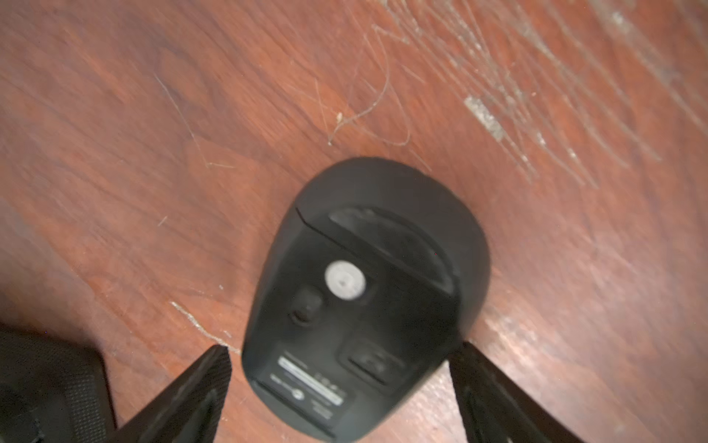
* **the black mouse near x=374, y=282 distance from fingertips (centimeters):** 4
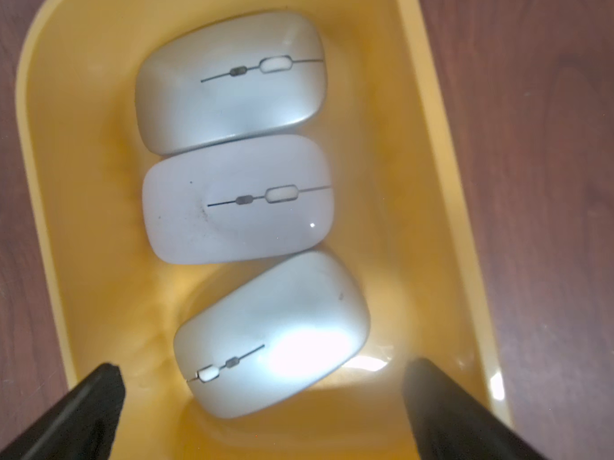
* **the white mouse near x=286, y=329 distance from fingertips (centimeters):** 5
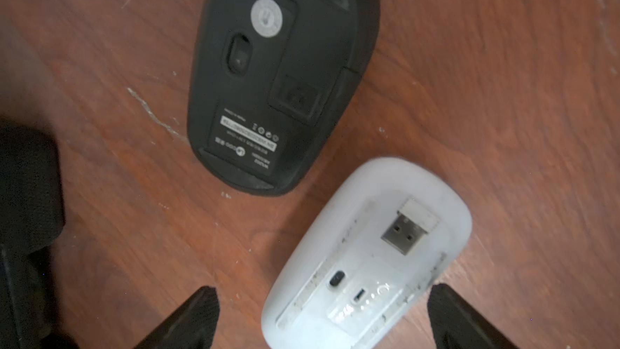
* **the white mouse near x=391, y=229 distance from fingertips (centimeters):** 4
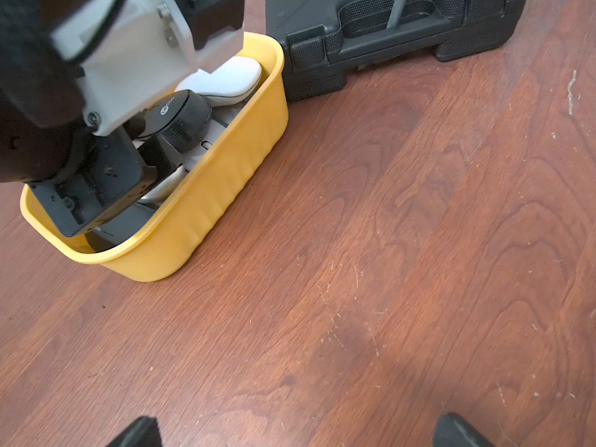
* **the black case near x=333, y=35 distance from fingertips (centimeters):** 31
